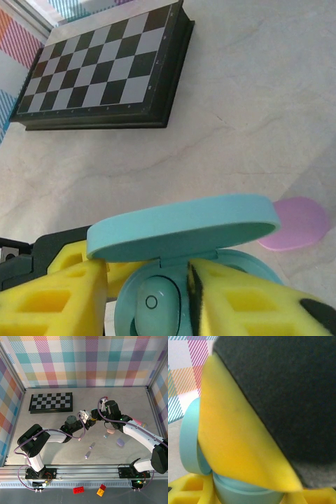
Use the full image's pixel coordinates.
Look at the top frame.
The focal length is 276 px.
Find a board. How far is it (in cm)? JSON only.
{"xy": [107, 70], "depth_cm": 42.4}
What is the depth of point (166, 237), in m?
0.078
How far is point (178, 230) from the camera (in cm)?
6.9
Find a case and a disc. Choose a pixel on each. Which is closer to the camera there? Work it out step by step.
Case: at (240, 261), depth ≈ 9.4 cm
Disc: at (296, 223), depth ≈ 22.5 cm
Compare the depths: 9.4 < 22.5
Answer: case
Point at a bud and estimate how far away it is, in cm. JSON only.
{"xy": [156, 304], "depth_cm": 8.9}
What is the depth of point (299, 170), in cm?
26.2
